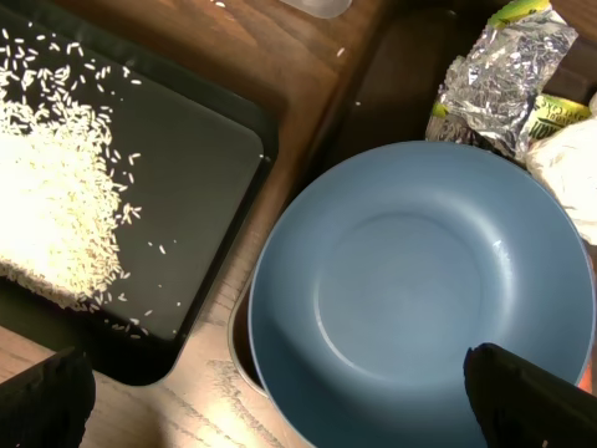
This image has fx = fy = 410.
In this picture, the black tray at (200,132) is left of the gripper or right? Hmm, left.
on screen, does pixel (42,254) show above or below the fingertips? In the image, pixel (42,254) is above the fingertips.
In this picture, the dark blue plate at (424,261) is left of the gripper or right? Hmm, right.
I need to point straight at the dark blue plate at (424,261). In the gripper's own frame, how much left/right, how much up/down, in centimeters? It's 10.2 centimeters to the right and 7.2 centimeters down in the gripper's frame.
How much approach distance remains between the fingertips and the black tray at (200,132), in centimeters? 20.0 centimeters along the approach axis.
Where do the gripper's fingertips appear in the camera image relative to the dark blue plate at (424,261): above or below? In the camera image, the gripper's fingertips are below the dark blue plate at (424,261).
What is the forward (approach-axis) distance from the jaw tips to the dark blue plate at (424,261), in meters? 0.167 meters more.
